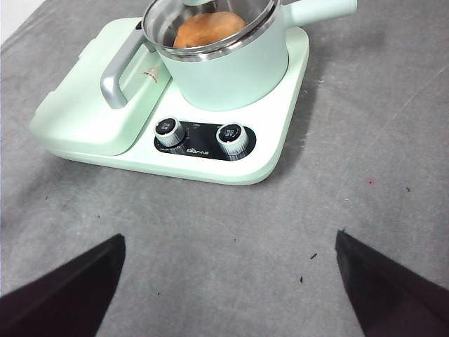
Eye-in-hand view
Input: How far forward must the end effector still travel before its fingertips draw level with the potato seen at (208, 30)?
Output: 0.28 m.
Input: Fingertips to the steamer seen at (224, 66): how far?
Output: 0.26 m.
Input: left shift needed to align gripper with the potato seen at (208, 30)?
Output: Yep.
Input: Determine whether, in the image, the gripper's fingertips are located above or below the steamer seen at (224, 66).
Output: Below.
